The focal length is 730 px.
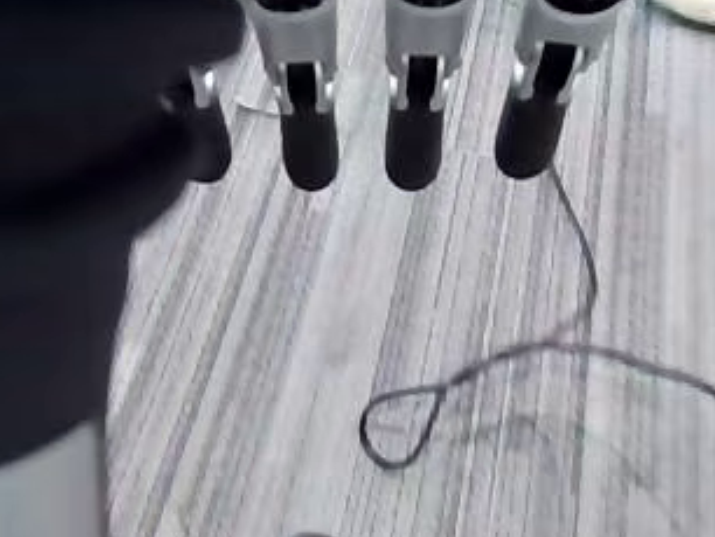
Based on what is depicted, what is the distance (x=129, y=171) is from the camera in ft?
0.204

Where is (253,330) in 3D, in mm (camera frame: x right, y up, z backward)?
(-93, -57, -665)

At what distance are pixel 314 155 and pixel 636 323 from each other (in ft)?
1.693

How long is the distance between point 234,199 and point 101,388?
0.678m

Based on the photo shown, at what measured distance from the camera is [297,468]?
1.967 feet

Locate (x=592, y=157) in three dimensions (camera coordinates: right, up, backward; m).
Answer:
(0.236, 0.110, -0.730)

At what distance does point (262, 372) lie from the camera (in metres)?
0.644

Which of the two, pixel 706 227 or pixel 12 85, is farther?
pixel 706 227

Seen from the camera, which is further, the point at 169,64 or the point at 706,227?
the point at 706,227

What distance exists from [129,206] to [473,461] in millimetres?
563

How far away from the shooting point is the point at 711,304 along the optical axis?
2.103 feet

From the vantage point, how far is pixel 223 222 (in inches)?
28.59

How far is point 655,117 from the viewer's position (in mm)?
752

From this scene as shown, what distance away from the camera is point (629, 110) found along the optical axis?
75.9 cm

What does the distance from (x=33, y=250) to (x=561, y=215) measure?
0.679 metres

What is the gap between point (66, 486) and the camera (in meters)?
0.071

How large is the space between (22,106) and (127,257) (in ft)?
0.058

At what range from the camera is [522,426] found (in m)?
0.600

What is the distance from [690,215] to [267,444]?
0.449 meters

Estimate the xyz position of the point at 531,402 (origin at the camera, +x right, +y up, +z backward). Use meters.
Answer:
(0.149, -0.115, -0.608)
